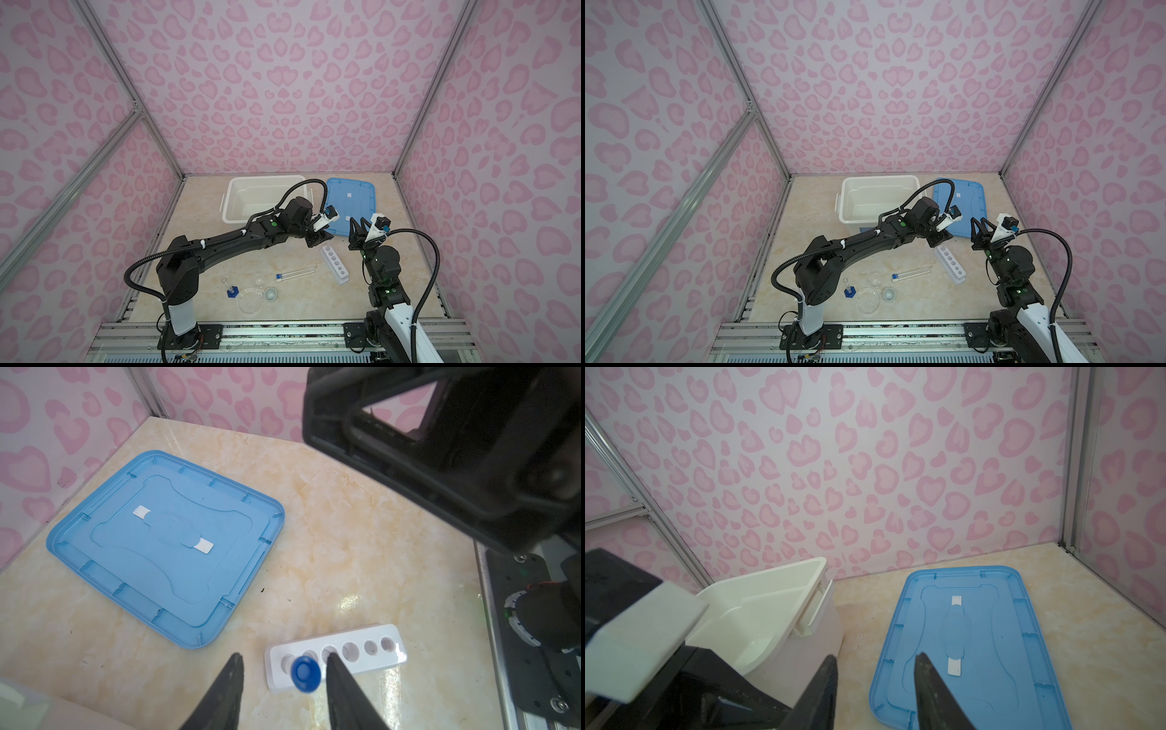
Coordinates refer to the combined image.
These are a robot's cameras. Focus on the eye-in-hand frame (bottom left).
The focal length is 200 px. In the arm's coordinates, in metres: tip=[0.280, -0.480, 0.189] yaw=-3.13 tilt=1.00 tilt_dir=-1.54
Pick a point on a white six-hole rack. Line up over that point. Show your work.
White six-hole rack: at (361, 666)
Spot straight below the gripper: (285, 671)
Error right in the picture ≈ 0.078 m
Error up in the picture ≈ 0.002 m
Picture right, in the arm's axes = (cos(yaw), sin(yaw)) = (cos(-3.13), sin(-3.13)) = (-1.000, -0.012)
Picture up, in the arm's axes = (-sin(yaw), cos(yaw)) = (0.012, -1.000)
Move = error right × picture right + error up × picture up = 0.078 × (-1.000, -0.012) + 0.002 × (0.012, -1.000) = (-0.078, -0.003) m
Target = tip + move = (0.280, -0.480) + (-0.078, -0.003) = (0.202, -0.483) m
Distance to move = √((-0.078)² + (-0.003)²) = 0.078 m
Lined up already (within 0.02 m)? 0.078 ≥ 0.02, so no
